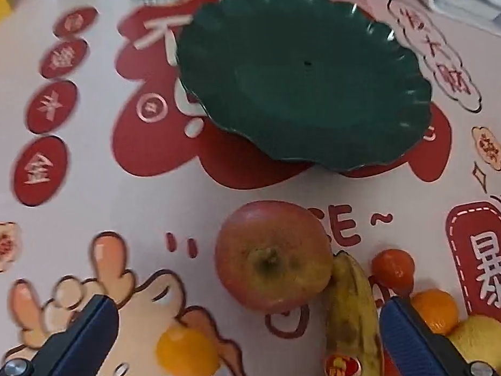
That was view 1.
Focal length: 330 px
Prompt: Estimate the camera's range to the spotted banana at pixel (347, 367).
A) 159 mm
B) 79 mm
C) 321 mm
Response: A

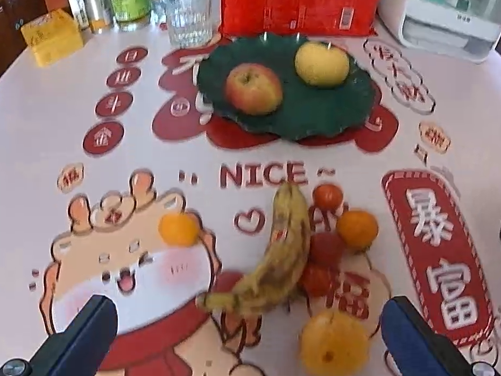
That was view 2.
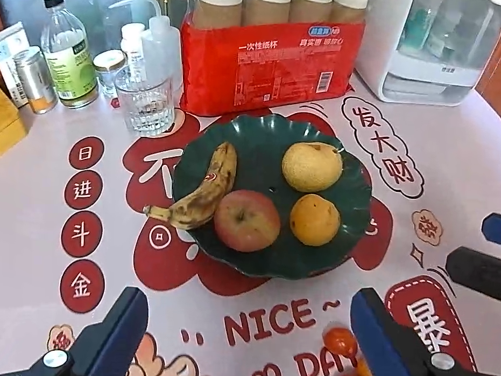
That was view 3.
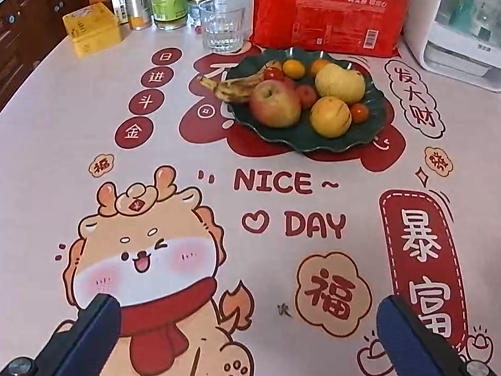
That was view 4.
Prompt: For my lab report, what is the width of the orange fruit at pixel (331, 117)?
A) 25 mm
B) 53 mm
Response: B

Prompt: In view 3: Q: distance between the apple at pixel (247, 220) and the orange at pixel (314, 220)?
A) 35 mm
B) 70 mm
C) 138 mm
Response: B

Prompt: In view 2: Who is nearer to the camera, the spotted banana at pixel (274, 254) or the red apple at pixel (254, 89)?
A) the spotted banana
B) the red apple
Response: A

